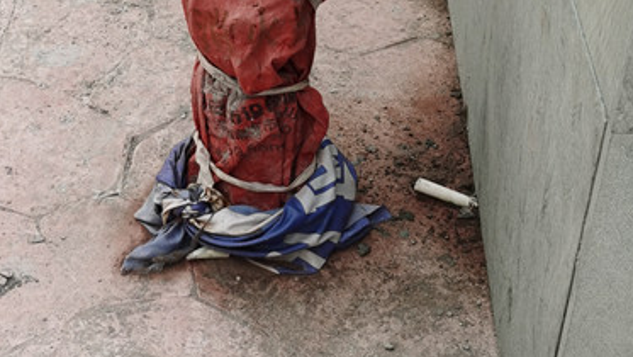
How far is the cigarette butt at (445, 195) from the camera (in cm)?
189.8
